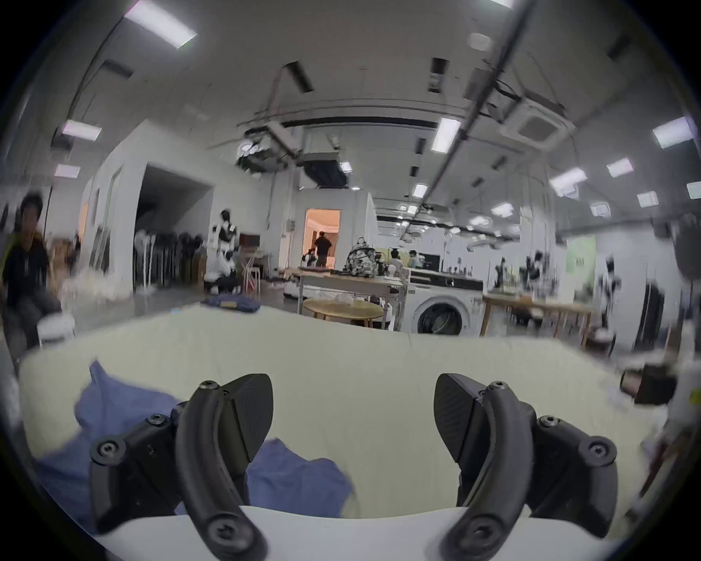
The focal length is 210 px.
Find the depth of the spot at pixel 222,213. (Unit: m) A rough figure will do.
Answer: Its depth is about 3.18 m.
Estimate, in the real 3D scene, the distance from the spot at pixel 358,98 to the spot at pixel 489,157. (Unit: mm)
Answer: About 5397 mm.
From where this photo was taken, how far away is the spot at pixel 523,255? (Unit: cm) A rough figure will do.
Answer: 519 cm.
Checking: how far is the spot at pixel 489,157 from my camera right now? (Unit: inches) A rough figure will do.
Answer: Looks like 221 in.
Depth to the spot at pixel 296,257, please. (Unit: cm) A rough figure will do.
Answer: It's 665 cm away.
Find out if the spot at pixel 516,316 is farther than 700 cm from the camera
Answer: no
